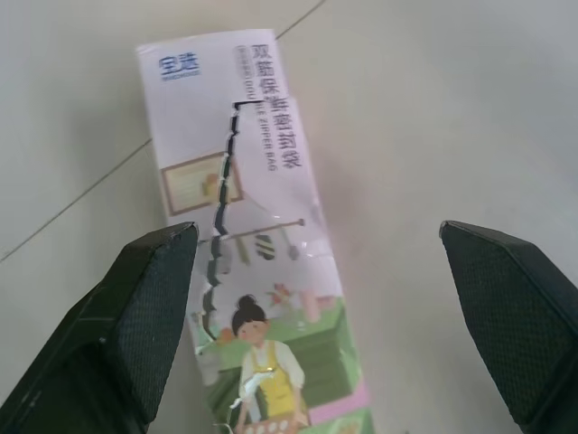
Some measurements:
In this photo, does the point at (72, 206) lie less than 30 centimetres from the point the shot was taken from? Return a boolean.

true

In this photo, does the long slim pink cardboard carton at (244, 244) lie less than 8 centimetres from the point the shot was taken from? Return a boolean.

false

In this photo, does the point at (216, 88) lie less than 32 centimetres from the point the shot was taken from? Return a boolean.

true

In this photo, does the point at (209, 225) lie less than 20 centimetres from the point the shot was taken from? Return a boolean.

true

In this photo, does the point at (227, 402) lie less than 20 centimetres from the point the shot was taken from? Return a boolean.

true

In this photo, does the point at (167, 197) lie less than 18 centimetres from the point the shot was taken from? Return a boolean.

true

